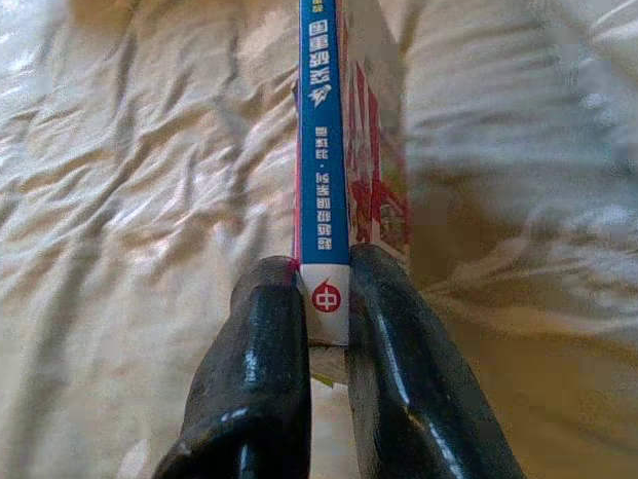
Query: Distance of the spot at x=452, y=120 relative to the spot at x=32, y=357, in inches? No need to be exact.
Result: approximately 15 inches
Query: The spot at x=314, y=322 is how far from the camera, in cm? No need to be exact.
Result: approximately 8 centimetres
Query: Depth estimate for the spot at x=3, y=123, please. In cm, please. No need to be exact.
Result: approximately 51 centimetres
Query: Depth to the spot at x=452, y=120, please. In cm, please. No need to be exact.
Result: approximately 29 centimetres
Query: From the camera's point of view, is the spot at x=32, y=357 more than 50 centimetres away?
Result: no
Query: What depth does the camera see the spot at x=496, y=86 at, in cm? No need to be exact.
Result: approximately 29 centimetres
